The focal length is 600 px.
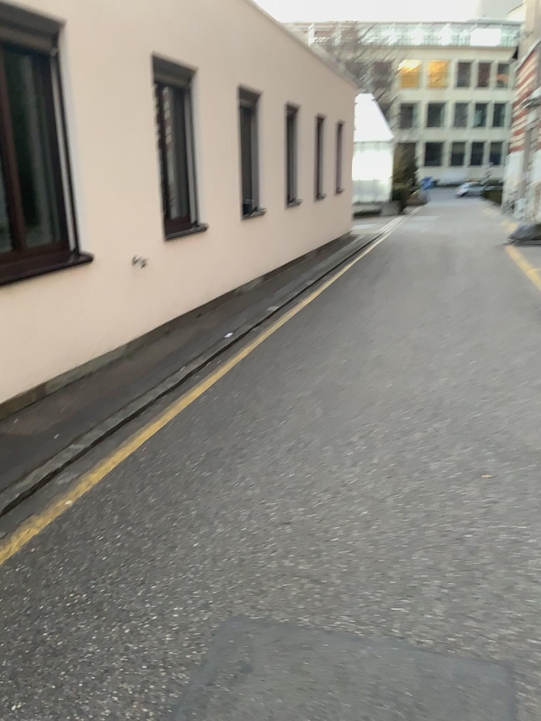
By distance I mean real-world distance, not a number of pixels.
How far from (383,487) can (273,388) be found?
1.76m

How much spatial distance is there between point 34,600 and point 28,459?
136 cm

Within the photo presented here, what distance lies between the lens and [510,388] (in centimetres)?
461

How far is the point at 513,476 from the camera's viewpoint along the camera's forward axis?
3289 mm

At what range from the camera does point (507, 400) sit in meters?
4.39

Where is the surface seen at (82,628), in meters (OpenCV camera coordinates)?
(-0.70, 1.03, 2.23)

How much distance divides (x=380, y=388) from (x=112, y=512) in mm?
2429

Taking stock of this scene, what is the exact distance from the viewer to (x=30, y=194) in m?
4.41

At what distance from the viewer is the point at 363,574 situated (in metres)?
2.49

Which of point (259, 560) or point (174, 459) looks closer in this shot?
point (259, 560)

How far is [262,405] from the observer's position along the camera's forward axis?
448 centimetres

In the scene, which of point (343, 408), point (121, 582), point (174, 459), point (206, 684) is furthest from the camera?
point (343, 408)

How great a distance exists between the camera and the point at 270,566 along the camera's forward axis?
2.57 m

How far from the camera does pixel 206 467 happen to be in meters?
3.54

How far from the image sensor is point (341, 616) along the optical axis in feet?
7.35

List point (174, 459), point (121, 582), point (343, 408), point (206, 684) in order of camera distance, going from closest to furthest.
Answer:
1. point (206, 684)
2. point (121, 582)
3. point (174, 459)
4. point (343, 408)

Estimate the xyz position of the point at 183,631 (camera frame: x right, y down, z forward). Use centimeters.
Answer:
(-32, 102, 220)

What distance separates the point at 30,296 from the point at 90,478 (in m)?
1.59

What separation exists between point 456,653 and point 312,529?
920 mm

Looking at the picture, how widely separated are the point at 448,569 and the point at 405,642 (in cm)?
50

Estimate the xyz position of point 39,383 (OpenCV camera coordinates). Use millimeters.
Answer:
(-1711, 227, 4461)

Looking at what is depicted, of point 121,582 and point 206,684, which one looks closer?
point 206,684
